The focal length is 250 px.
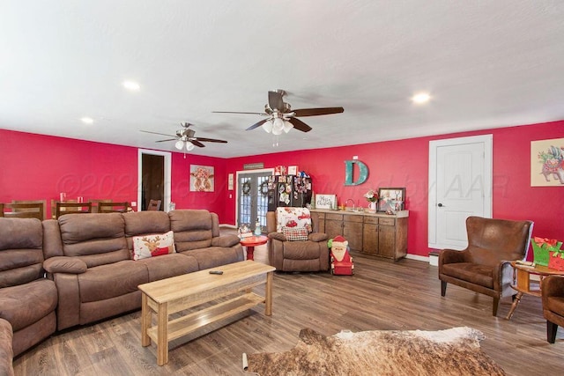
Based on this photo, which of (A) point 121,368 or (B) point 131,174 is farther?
(B) point 131,174

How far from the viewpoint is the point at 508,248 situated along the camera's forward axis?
313cm

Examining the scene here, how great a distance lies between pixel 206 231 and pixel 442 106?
145 inches

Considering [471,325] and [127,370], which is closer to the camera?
[127,370]

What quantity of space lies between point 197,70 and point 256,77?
1.80ft

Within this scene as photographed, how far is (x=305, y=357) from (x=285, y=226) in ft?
7.94

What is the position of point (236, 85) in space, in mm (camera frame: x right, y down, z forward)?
(-485, -1093, 2725)

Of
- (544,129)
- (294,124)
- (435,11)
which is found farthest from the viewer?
(544,129)

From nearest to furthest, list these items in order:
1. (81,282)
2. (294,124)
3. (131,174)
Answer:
(81,282)
(294,124)
(131,174)

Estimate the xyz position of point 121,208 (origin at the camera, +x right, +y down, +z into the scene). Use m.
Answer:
(-3.25, 0.41, 5.15)

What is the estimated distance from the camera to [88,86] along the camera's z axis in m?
2.82

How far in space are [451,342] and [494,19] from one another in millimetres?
2515

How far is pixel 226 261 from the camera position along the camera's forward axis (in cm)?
350

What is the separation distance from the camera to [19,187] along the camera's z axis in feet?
17.1

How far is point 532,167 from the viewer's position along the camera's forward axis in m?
3.90

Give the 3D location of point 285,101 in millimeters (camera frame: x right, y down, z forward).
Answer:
(38, -1061, 3129)

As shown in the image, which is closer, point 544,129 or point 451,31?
point 451,31

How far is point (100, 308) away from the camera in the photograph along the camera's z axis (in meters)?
2.43

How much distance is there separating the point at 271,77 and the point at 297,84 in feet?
0.96

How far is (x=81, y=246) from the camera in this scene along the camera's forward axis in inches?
111

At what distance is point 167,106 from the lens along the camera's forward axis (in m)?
3.49

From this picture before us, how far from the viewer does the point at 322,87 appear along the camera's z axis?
2709 millimetres

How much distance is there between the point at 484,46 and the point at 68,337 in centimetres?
416
